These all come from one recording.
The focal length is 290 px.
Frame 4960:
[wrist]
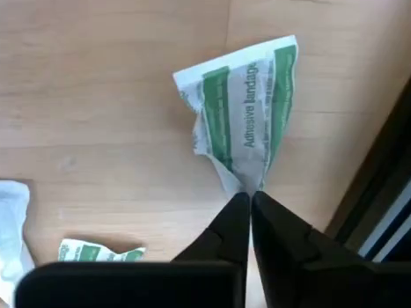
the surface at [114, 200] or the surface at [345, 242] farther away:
The surface at [345, 242].
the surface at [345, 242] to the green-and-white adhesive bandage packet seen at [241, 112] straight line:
0.089 m.
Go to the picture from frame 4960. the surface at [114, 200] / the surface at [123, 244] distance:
0.030 m.
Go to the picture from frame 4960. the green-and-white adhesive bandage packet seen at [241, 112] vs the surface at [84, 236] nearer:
The green-and-white adhesive bandage packet seen at [241, 112].
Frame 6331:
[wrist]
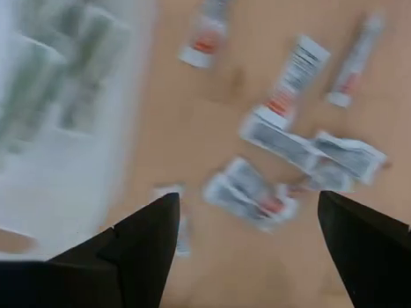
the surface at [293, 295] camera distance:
0.247 m.
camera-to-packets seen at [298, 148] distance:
0.211 m.
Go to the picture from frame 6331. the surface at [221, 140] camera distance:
0.215 m.
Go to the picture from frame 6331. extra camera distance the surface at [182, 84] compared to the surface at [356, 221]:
0.128 m.
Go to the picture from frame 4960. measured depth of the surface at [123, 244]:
0.127 m.
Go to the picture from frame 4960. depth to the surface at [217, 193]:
0.114 m.
